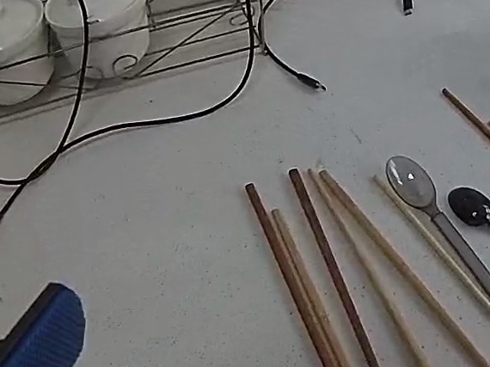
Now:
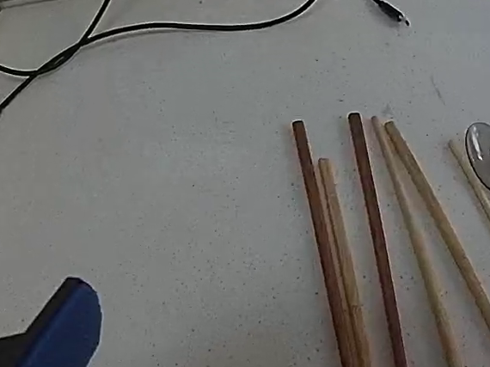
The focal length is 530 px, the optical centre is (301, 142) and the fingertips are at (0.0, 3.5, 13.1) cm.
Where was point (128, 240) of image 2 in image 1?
[131, 302]
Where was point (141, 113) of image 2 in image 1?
[121, 199]
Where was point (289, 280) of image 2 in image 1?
[266, 308]
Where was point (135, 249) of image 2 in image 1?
[138, 308]
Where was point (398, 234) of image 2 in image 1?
[346, 256]
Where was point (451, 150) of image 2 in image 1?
[376, 183]
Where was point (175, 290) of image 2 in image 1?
[177, 333]
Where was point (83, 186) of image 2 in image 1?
[86, 265]
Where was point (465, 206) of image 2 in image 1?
[396, 224]
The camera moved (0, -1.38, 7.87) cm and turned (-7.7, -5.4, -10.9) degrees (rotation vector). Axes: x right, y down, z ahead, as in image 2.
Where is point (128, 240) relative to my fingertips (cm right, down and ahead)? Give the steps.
In image 1: (131, 302)
Lens distortion: too large to triangulate
Depth ~ 29.4 cm
Right of the camera ~ -10.1 cm
Down from the camera ~ 5.7 cm
From the fingertips = (right, down, depth) - fingertips = (-10.1, 5.7, 29.4) - (0.0, 3.5, 13.1) = (-10.1, 2.2, 16.3) cm
Would closing now pinch that exact spot? no
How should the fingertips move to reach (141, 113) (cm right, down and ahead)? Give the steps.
In image 1: (121, 199)
Lens distortion: too large to triangulate
Depth ~ 34.4 cm
Right of the camera ~ -10.8 cm
Down from the camera ~ -2.0 cm
From the fingertips = (right, down, depth) - fingertips = (-10.8, -2.0, 34.4) - (0.0, 3.5, 13.1) = (-10.8, -5.5, 21.3) cm
Would closing now pinch that exact spot? no
